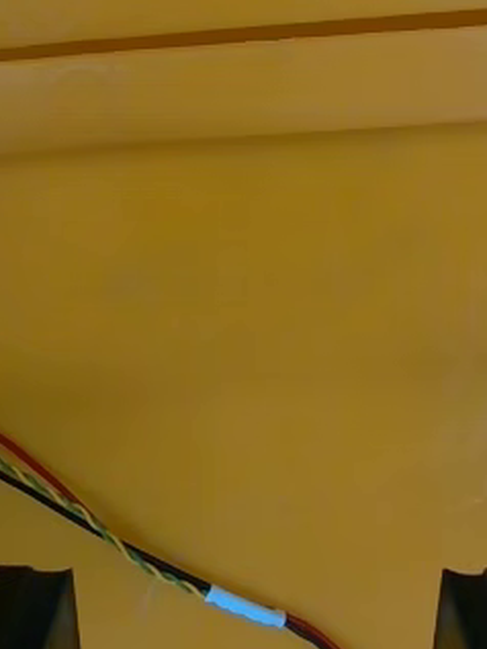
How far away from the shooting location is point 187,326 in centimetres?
21.3

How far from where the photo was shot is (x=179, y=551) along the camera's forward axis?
242mm

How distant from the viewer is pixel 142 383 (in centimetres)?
22.0

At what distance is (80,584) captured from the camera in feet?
0.810

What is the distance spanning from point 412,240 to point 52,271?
0.092 m

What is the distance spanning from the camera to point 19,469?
23.1 cm

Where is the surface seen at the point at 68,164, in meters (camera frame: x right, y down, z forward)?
(-0.043, -0.039, 0.196)

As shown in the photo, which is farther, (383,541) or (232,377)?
(383,541)

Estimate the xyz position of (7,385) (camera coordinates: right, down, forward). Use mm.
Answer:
(-63, 16, 221)

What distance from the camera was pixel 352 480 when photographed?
0.232 metres

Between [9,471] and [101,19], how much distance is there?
0.143m

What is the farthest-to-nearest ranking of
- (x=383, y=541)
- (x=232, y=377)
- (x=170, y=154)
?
1. (x=383, y=541)
2. (x=232, y=377)
3. (x=170, y=154)

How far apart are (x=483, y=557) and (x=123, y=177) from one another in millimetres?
150

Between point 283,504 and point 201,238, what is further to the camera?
point 283,504

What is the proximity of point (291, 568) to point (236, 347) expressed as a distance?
7.1 cm

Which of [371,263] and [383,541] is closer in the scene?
[371,263]

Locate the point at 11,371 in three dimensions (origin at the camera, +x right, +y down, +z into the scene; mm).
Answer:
(-61, 12, 219)

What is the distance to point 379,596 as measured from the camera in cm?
24.8

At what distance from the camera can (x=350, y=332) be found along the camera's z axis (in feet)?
0.699

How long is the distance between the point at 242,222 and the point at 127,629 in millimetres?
130

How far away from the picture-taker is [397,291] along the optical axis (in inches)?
8.19

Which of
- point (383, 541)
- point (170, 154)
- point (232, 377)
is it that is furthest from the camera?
point (383, 541)

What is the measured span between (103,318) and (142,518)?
6.2 cm
